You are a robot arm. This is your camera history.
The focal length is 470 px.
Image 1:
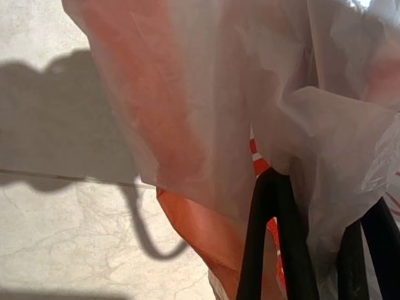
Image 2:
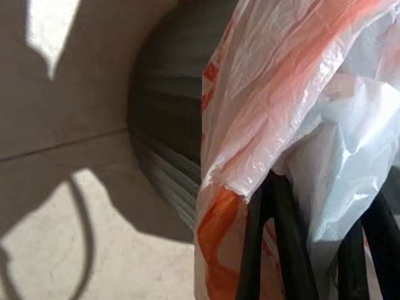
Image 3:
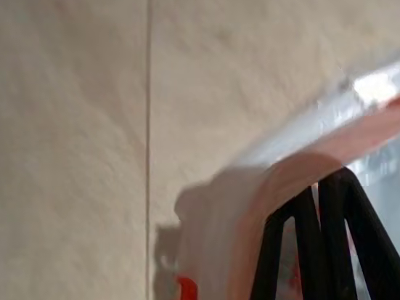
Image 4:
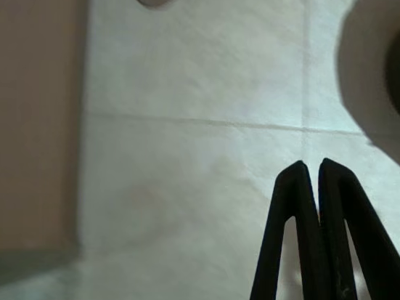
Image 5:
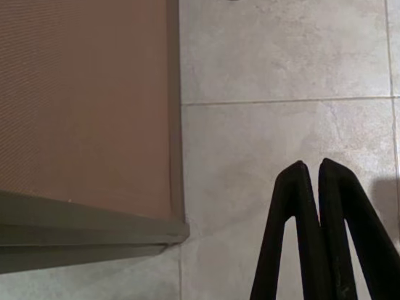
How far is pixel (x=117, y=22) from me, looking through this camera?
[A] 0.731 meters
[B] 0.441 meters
B

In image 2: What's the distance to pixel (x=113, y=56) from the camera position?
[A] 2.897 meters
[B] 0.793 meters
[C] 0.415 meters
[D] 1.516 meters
C

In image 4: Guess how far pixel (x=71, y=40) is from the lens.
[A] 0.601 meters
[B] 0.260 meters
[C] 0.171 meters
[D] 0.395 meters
A

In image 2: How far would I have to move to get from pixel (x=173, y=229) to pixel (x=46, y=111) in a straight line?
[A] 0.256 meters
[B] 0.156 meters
B

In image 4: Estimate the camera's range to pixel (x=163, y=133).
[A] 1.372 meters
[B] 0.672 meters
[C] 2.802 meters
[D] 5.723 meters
B

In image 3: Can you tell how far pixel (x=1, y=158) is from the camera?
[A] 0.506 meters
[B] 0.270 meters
A

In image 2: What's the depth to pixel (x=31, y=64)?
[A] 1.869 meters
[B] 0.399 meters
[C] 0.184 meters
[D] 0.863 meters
B

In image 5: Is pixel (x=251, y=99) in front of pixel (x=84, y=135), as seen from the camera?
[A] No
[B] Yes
A

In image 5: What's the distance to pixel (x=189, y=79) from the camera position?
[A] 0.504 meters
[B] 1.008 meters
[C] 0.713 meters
C

